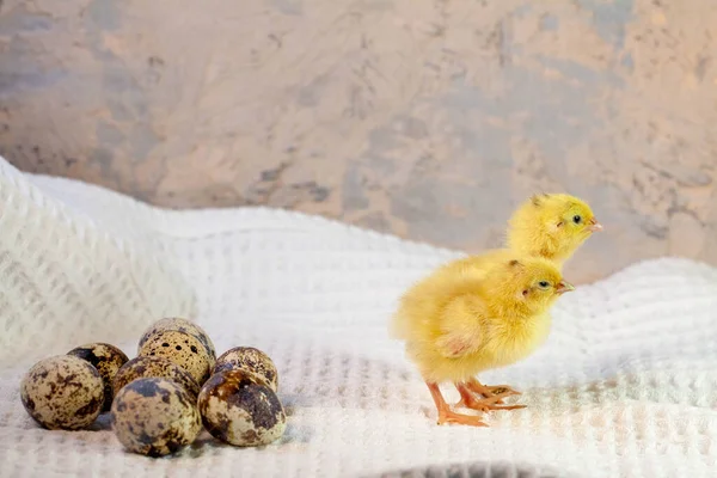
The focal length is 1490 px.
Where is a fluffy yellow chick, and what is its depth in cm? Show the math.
Location: (476, 326)
Edge pixels: (423, 377), (550, 262)
Apparent span = √((550 − 423)² + (377 − 262)²) = 171 px
True span ≈ 5.8 cm
Distance = focal length × true span / apparent span = 1490 × 5.8 / 171 = 50.5 cm
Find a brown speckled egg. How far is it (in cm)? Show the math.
Location: (154, 417)
Edge pixels: (111, 409), (201, 426)
Apparent span = √((201 − 111)² + (426 − 409)²) = 92 px
True span ≈ 2.8 cm
Distance = focal length × true span / apparent span = 1490 × 2.8 / 92 = 45.3 cm
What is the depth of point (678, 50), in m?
0.703
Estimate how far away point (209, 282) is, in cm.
66.5
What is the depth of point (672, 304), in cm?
64.6
